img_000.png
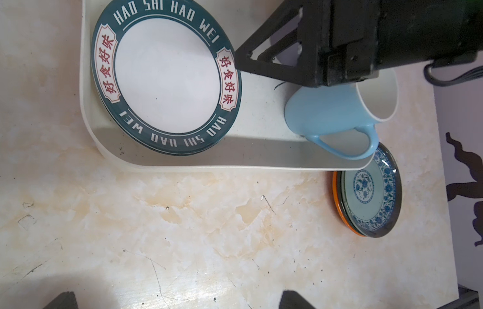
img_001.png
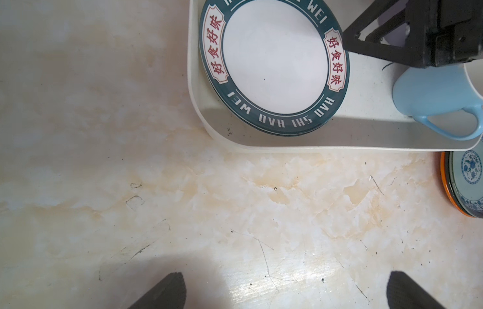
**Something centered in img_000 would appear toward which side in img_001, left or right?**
right

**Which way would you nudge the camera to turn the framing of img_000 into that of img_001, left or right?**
left

